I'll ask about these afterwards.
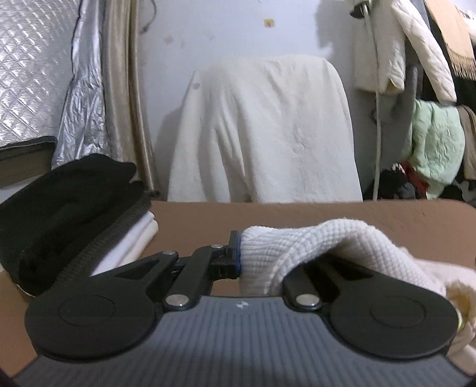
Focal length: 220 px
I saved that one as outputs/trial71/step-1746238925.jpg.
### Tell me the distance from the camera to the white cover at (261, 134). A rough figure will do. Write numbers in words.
eight hundred fifty millimetres

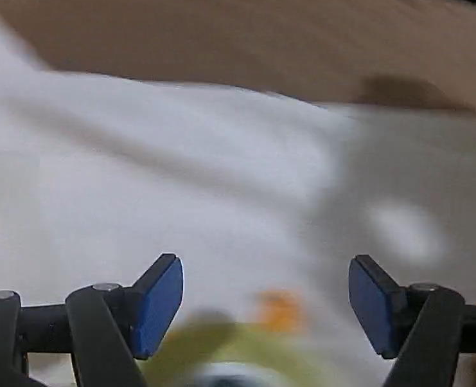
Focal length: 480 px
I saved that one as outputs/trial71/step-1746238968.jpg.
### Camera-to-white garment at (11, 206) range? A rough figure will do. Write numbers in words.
two hundred four millimetres

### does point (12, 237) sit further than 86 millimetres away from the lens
yes

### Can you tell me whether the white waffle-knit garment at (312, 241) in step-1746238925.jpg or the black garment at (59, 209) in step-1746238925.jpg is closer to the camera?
the white waffle-knit garment

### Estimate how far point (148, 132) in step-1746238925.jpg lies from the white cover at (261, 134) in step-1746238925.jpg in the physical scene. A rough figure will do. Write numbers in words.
eight hundred forty-two millimetres

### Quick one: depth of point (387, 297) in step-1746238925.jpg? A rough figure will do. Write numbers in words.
fifty-five millimetres

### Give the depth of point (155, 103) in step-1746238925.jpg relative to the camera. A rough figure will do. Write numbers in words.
one thousand three hundred twenty millimetres

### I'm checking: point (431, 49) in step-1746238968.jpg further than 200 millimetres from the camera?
yes

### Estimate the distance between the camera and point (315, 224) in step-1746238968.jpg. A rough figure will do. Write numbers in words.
two hundred thirty-two millimetres

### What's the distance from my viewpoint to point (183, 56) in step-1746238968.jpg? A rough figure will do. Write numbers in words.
three hundred fourteen millimetres

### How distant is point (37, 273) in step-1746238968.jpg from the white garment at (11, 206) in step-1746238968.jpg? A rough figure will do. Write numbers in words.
thirty-seven millimetres

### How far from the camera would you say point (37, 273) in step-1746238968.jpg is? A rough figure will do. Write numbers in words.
one hundred eighty-nine millimetres

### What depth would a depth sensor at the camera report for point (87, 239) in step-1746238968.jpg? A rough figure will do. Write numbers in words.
two hundred four millimetres

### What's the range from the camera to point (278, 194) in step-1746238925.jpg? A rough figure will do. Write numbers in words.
eight hundred seventy-two millimetres

